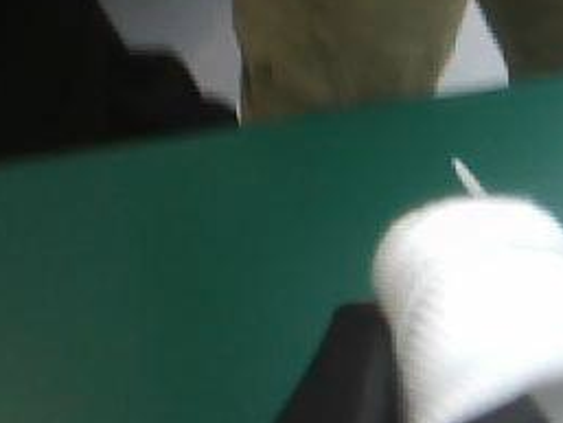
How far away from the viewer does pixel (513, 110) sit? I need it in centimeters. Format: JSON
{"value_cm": 74.1}
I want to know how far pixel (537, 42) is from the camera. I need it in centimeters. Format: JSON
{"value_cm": 100.5}
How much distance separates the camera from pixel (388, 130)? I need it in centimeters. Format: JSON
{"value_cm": 75.0}
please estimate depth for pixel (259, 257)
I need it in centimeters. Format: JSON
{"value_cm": 70.2}
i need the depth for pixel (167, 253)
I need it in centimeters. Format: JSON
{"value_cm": 71.9}
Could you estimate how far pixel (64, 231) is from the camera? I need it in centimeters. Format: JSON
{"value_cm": 74.6}
